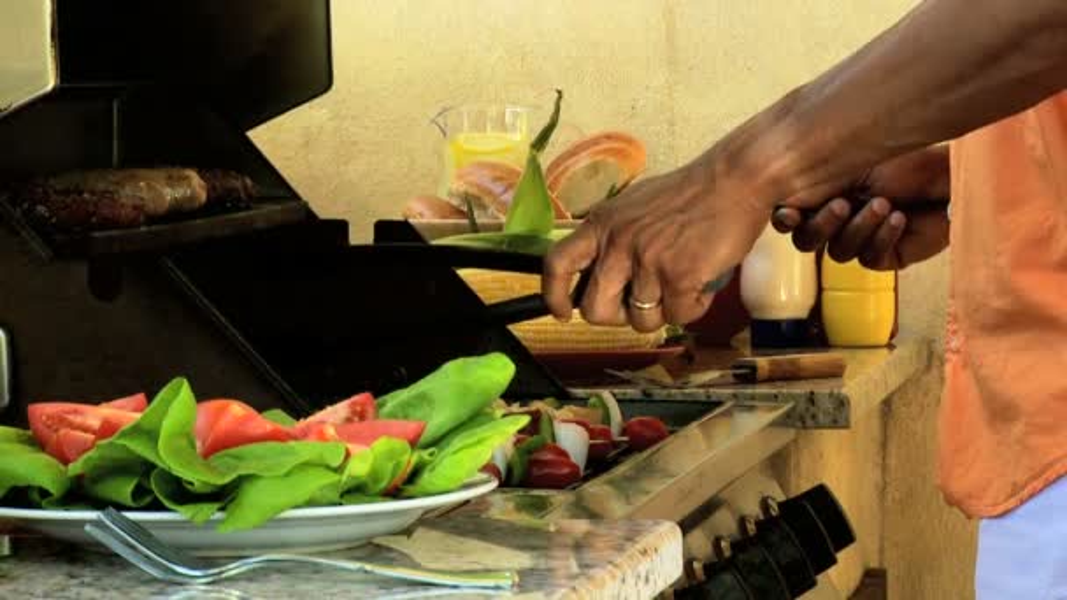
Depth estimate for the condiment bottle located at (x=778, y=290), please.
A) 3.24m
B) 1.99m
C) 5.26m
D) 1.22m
A)
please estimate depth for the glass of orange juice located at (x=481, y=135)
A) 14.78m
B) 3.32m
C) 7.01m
B)
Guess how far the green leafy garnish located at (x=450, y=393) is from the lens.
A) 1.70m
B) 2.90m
A)
